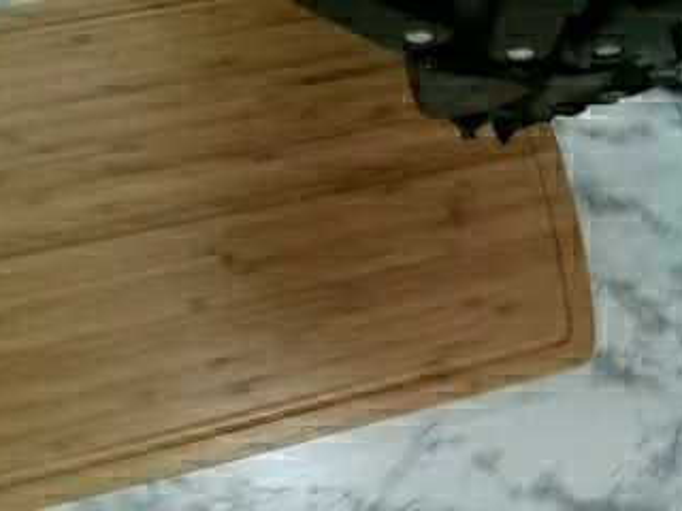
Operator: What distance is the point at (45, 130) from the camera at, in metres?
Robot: approx. 0.392m
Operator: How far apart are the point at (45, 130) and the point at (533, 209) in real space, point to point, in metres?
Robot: approx. 0.297m
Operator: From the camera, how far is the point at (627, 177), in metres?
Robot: approx. 0.440m
